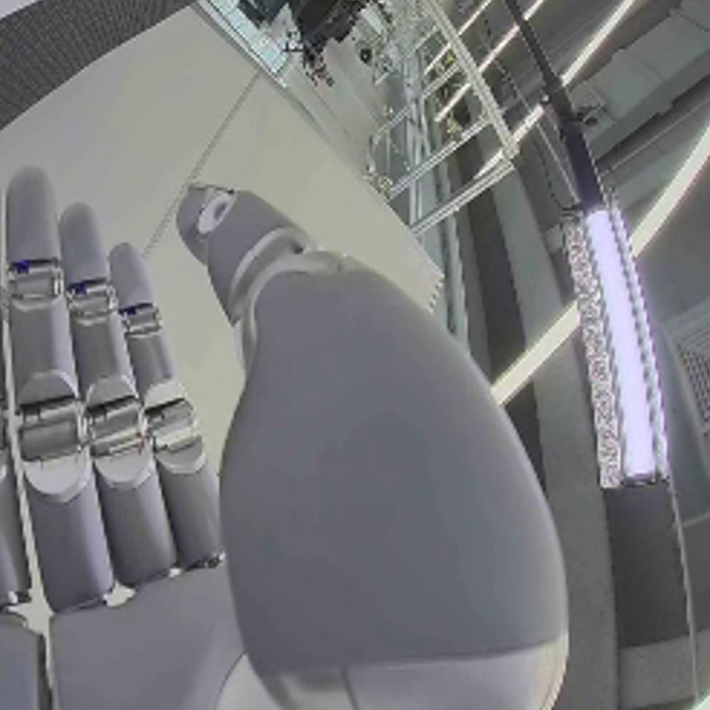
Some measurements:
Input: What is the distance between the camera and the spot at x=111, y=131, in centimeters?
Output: 65.0 cm
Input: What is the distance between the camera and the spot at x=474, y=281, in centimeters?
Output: 215.6 cm
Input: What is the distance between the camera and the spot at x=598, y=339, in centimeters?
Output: 54.2 cm
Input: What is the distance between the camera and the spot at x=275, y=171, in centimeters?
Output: 87.2 cm
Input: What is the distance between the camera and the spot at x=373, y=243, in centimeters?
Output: 107.1 cm
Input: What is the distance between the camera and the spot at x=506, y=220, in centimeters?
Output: 220.4 cm
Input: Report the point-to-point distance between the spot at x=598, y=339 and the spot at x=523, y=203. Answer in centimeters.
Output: 187.2 cm
